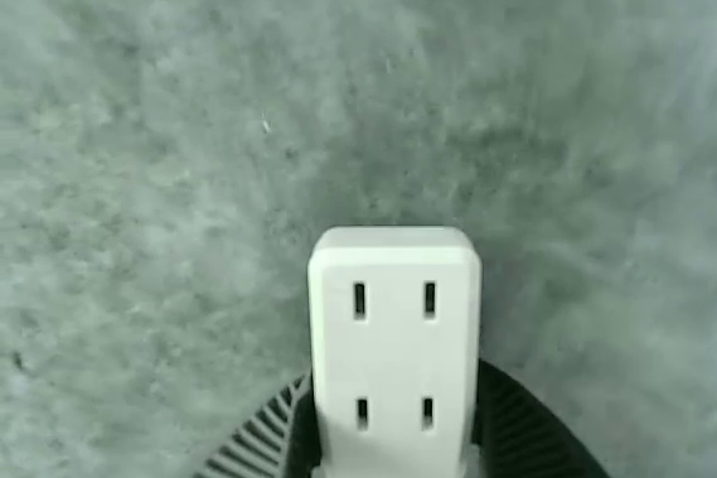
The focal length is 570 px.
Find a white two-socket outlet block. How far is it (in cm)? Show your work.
Pixel: (393, 291)
Opposite edges: (313, 366), (476, 366)
Size in pixels = 476 - 313 = 163 px
True size ≈ 2.9 cm
Depth = focal length * true size / size in pixels = 570 * 2.9 / 163 = 10.1 cm
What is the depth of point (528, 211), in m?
0.123
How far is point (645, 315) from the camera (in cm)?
13.1
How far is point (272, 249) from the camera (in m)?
0.120
